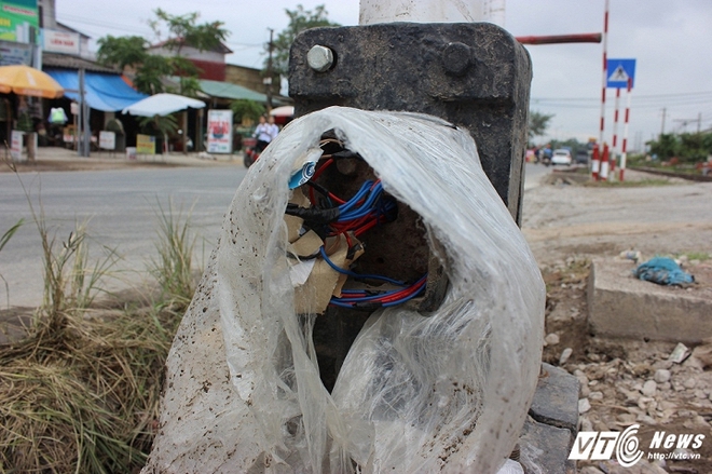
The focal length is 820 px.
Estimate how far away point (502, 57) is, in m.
1.074
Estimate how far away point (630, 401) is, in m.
1.438
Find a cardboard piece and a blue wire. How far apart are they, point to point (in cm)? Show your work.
Cardboard piece: at (324, 280), depth ≈ 101.1 cm
Blue wire: at (357, 274), depth ≈ 107.4 cm
Gap in the image plane ≈ 4.1 cm
Depth gap = 107.4 - 101.1 = 6.3 cm
Distance = sqrt(gap in the image plane^2 + depth gap^2) = sqrt(4.1^2 + 6.3^2) = 7.5 cm
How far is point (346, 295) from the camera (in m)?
1.049
